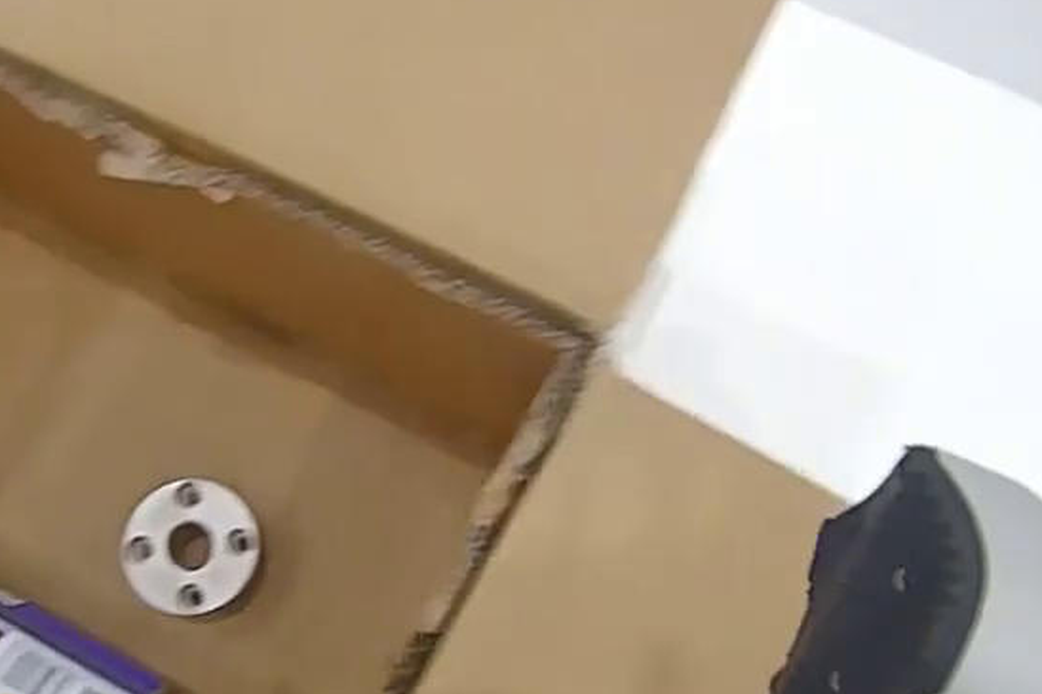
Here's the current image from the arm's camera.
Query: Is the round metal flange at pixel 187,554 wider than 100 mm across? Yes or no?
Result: No
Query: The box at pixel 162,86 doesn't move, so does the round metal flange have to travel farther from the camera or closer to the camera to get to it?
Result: closer
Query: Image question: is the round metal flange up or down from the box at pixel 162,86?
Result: down
